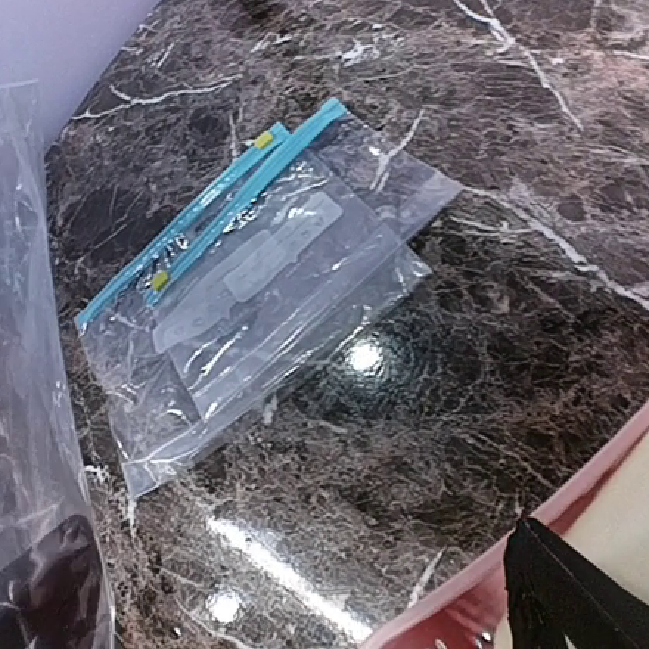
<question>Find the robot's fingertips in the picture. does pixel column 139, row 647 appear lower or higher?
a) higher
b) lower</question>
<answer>b</answer>
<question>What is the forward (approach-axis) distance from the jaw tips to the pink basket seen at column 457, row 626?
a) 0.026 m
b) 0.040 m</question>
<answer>b</answer>
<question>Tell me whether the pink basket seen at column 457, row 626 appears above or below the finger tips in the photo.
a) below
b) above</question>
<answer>a</answer>
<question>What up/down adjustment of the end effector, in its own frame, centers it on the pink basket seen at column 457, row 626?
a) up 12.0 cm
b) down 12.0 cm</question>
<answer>b</answer>
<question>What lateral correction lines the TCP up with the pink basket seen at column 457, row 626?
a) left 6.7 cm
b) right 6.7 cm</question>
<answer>b</answer>
